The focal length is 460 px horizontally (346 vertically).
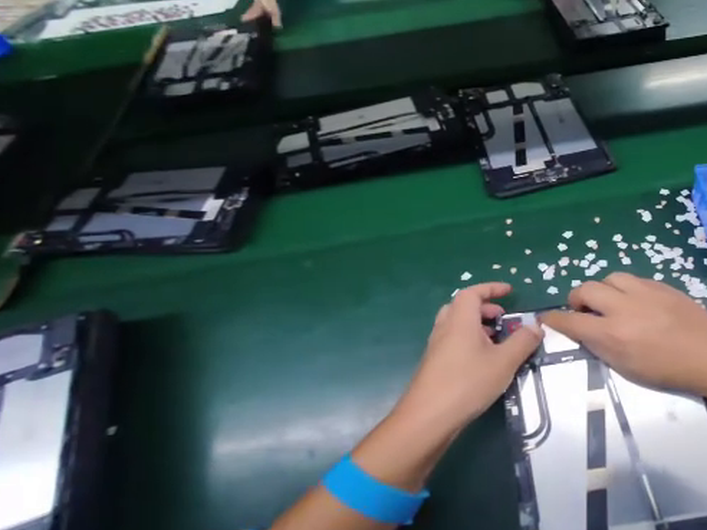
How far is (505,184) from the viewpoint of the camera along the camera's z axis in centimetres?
51.0

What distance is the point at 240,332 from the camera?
559 millimetres

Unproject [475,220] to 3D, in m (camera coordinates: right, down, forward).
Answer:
(0.123, -0.063, 0.511)

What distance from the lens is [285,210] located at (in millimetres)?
631

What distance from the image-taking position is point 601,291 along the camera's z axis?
303 millimetres

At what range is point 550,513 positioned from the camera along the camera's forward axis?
310mm

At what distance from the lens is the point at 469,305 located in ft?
1.220

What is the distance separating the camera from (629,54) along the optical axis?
54.7 centimetres

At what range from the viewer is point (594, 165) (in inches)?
18.33

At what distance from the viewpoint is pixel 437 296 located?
0.479m

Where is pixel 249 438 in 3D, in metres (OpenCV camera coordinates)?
(-0.076, 0.194, 0.500)
